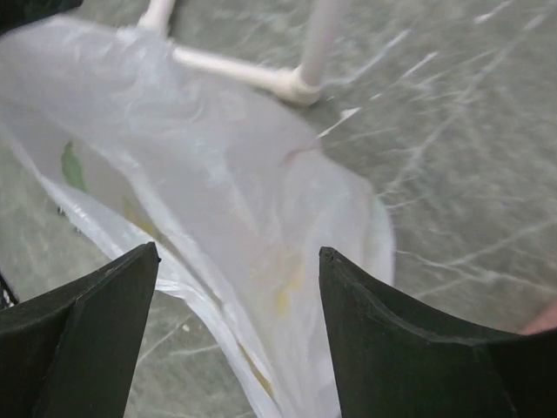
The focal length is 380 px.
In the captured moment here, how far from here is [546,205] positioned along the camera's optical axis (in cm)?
43.2

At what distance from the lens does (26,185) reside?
40.9 centimetres

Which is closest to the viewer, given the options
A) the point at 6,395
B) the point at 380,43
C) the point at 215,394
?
the point at 6,395

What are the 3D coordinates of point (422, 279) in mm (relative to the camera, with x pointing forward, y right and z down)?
(418, 154, 76)

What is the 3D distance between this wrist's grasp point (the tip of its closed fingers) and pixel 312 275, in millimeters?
141

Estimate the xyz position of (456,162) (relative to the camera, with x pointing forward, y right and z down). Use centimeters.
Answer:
(43.3, 19.6, -5.2)

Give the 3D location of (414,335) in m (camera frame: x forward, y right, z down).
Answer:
(0.066, 0.023, 0.021)

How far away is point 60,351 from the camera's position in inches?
2.84

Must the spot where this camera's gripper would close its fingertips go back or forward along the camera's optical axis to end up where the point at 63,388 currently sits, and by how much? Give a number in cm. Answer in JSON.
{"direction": "back", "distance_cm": 7.5}

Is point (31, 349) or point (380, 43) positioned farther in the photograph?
point (380, 43)

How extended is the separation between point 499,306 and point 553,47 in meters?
0.300

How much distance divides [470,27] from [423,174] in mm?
184

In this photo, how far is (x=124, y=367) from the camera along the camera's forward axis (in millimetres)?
111

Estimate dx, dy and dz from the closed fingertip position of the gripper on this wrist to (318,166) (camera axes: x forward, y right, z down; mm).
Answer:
(160, 49, -52)

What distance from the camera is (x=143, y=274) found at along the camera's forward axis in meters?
0.128

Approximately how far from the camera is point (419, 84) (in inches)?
17.35

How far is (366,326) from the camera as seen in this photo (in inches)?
3.45

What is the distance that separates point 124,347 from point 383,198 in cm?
35.9

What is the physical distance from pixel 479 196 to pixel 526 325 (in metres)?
0.143

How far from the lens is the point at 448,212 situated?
0.426 metres

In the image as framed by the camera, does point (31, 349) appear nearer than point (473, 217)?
Yes

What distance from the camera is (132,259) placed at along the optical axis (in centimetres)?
12.0

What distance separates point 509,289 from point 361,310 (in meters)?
0.404

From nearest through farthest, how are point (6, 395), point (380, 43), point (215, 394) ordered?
point (6, 395) → point (215, 394) → point (380, 43)

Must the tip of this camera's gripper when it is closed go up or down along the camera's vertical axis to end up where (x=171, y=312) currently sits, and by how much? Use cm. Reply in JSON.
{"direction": "down", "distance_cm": 9.4}

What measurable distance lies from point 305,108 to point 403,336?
15.29 inches

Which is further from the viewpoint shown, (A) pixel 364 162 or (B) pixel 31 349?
(A) pixel 364 162
